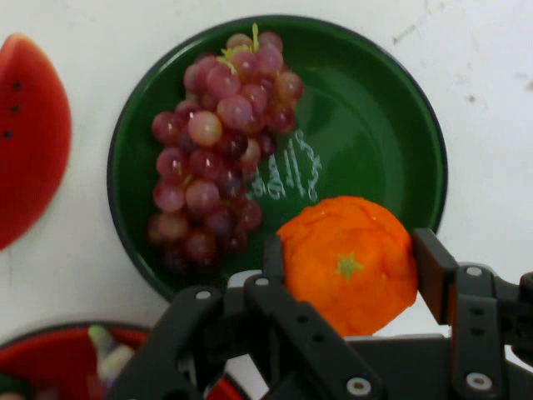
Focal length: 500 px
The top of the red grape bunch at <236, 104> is 7.6 cm above the table.
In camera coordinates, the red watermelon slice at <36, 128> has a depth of 32.3 cm.
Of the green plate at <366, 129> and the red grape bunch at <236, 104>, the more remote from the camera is the green plate.
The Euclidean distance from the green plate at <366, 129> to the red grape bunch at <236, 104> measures 11.2 cm.
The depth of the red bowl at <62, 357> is 31.4 cm.
